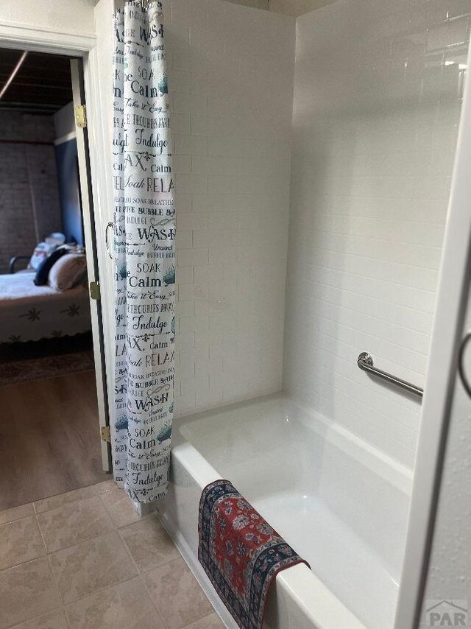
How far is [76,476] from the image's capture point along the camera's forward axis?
8.39ft

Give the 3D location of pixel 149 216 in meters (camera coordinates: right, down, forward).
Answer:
(-0.33, -0.38, 1.81)

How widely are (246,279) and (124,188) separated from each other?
2.48 feet

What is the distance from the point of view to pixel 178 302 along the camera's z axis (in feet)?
7.03

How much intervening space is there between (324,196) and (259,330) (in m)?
0.75

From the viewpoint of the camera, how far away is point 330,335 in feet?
7.20

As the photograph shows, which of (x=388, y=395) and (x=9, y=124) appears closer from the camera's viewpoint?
(x=388, y=395)

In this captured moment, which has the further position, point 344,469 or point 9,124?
point 9,124

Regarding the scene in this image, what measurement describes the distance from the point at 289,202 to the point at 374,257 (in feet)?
2.03

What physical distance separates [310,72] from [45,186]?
518 cm

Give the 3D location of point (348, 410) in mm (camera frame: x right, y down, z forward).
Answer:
(518, 440, 2125)

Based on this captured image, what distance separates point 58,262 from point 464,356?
14.7 ft

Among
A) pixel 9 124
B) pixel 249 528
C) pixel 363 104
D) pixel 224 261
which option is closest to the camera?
pixel 249 528

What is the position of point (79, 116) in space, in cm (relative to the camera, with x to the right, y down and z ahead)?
(-71, -91, 212)

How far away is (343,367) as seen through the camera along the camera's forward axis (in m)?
2.14

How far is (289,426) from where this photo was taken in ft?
7.80

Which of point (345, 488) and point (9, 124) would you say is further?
point (9, 124)

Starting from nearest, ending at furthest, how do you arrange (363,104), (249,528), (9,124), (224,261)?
(249,528)
(363,104)
(224,261)
(9,124)

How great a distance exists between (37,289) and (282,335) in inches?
112

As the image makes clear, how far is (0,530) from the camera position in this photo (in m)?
2.17

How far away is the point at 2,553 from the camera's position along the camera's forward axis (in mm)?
2043

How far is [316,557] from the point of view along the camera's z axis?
1906 mm

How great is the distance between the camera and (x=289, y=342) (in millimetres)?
2475
